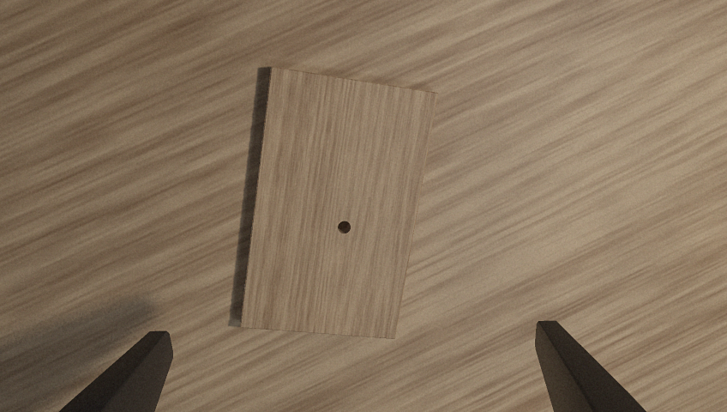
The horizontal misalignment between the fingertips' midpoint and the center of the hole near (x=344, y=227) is 2 centimetres.
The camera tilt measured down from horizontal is 74 degrees.
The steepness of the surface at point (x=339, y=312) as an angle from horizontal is 0 degrees.
